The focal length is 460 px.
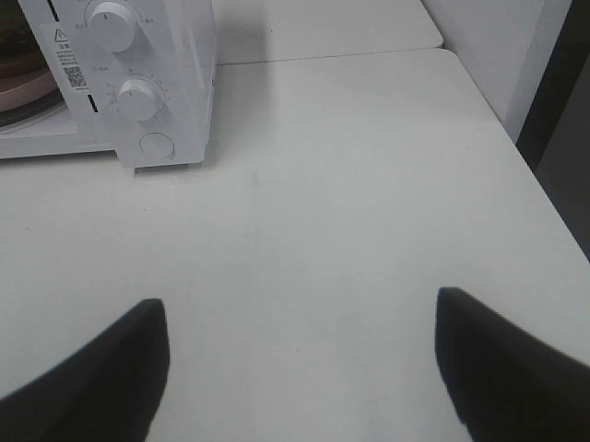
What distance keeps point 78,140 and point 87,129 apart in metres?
0.026

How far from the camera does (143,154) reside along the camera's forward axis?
50.1 cm

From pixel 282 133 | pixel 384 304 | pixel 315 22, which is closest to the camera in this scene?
pixel 384 304

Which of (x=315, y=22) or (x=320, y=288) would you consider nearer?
(x=320, y=288)

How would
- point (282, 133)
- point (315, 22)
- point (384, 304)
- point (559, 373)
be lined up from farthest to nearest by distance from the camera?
point (315, 22) > point (282, 133) > point (384, 304) > point (559, 373)

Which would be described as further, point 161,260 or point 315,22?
point 315,22

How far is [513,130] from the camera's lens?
22.99 inches

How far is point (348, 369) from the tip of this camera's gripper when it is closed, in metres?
0.273

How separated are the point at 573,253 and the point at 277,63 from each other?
0.454 m

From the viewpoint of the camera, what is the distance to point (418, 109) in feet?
1.958

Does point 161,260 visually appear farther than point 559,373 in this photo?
Yes

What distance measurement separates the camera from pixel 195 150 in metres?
0.506

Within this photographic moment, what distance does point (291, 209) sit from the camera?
0.488 meters

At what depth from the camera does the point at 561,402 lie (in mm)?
70

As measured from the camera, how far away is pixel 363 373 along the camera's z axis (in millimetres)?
367

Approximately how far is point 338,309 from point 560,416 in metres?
0.342

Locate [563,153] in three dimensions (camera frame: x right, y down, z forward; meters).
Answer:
(0.695, -0.133, 1.207)

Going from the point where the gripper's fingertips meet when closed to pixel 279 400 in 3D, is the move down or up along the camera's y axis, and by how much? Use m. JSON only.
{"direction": "down", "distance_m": 0.111}

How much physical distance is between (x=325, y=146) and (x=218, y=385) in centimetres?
29.9

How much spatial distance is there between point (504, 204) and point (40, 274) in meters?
0.467

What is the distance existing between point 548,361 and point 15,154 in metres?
0.577

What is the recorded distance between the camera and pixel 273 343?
0.387 meters

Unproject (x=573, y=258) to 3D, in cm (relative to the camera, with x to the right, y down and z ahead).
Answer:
(25.9, 5.0, 43.3)

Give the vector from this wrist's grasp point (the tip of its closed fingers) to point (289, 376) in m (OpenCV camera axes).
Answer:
(-0.010, 0.098, 0.252)

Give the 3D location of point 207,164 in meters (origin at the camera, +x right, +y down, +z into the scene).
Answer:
(-0.103, -0.047, 0.541)

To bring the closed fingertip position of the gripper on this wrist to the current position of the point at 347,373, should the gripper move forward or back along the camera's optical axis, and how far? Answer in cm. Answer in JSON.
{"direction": "forward", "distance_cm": 25.2}

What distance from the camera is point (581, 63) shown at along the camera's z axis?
1095mm
